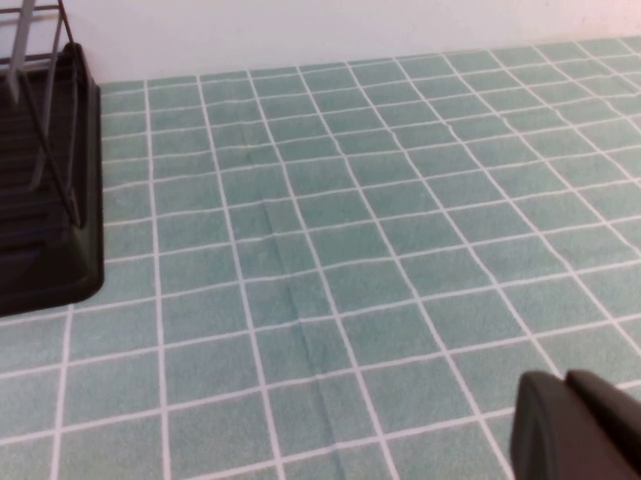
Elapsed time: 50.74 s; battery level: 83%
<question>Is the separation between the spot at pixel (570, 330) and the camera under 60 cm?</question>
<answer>Yes.</answer>
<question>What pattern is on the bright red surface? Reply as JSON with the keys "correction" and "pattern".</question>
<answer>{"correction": "The surface is pale green, not bright red.", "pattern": "a grid of white lines"}</answer>
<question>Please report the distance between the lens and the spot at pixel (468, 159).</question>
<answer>~48.5 cm.</answer>
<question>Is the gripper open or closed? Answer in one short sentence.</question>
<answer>The gripper looks closed or nearly closed, with its fingertips close together.</answer>
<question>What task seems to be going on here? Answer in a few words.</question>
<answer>Unclear; no task is evident</answer>
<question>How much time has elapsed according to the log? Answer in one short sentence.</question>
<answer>The elapsed time is 50.74 s.</answer>
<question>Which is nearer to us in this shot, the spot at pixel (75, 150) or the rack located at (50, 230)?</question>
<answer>The rack located at (50, 230).</answer>
